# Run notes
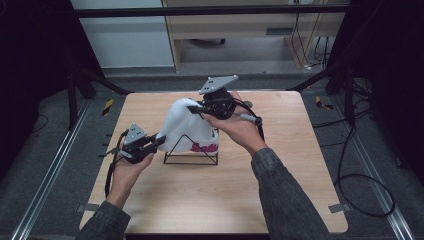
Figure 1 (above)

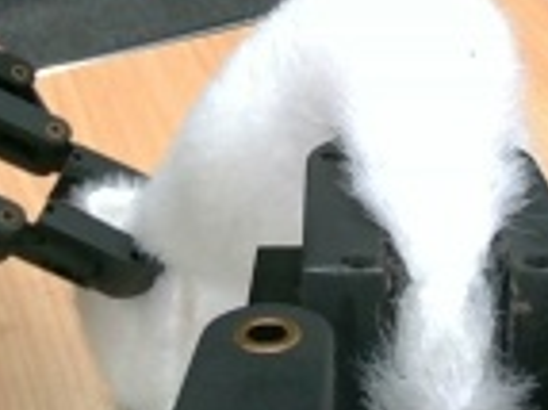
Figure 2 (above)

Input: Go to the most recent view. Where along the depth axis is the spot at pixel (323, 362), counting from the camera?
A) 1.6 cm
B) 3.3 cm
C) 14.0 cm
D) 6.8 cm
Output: D
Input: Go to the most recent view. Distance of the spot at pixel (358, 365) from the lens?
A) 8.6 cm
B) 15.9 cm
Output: A
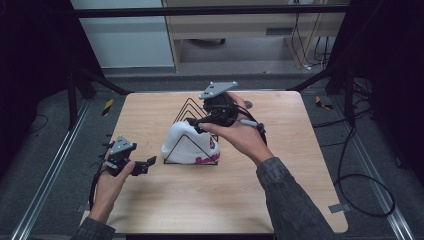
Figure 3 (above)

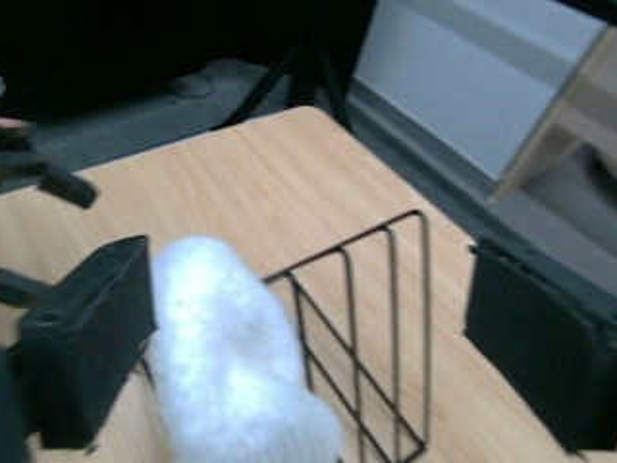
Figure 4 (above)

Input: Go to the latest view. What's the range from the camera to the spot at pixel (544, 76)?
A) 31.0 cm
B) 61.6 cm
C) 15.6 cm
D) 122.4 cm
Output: D
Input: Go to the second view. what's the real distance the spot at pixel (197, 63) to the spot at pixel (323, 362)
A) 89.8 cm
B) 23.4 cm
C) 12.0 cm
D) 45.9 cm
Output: D
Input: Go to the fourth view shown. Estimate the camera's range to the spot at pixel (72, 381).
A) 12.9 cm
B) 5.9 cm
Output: B
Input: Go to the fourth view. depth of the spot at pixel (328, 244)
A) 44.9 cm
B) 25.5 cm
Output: A
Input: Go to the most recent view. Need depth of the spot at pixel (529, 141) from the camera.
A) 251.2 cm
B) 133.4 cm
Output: B
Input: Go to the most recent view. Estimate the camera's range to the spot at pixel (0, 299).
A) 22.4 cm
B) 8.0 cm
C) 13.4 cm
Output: A
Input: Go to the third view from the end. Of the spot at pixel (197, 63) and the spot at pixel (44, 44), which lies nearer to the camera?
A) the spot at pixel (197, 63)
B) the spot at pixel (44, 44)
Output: A
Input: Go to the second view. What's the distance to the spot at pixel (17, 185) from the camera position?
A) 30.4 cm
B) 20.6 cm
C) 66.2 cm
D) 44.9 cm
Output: D
